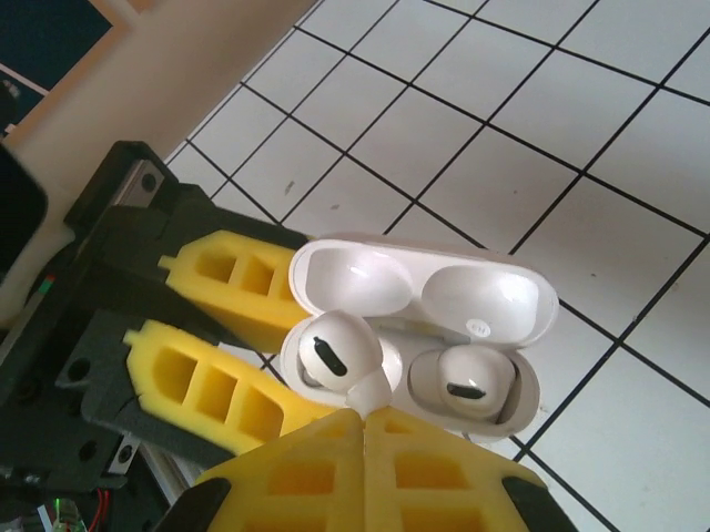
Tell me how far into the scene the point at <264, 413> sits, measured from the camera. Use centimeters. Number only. 10.5
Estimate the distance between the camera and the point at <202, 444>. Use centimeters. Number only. 9.8
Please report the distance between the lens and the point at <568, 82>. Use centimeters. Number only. 39.4
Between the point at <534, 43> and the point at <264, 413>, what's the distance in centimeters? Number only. 45.1
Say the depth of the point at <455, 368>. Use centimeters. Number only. 9.2
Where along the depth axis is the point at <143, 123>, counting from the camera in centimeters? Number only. 57.3
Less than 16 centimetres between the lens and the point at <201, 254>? Yes
